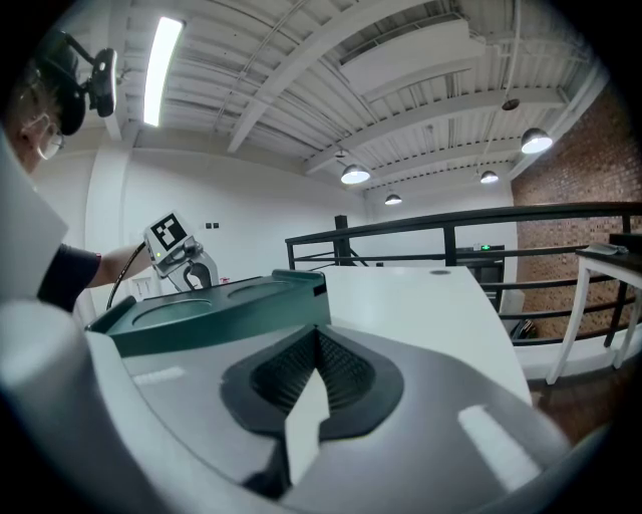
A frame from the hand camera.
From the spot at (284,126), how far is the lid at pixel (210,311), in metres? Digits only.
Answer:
2.92
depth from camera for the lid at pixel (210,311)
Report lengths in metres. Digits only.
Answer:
0.12
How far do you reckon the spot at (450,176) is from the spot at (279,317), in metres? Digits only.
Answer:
5.41
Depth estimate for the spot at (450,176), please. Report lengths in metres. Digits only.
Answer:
3.28
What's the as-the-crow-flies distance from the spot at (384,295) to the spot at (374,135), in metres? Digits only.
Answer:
2.85
